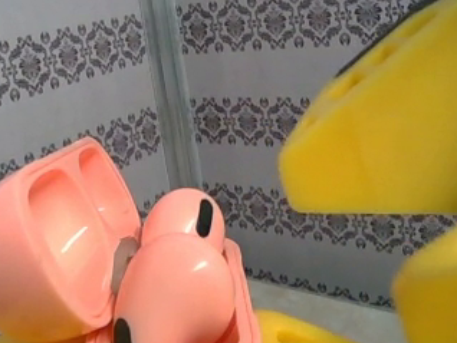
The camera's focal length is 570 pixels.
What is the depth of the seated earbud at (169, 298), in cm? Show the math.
Actual span ≈ 1.4 cm
Opposite edges: (117, 298), (233, 298)
Apparent span = 233 - 117 = 116 px
Distance = focal length * actual span / apparent span = 570 * 1.4 / 116 = 6.9 cm
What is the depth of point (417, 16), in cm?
14.4
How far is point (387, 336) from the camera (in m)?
0.61
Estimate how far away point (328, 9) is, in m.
0.67
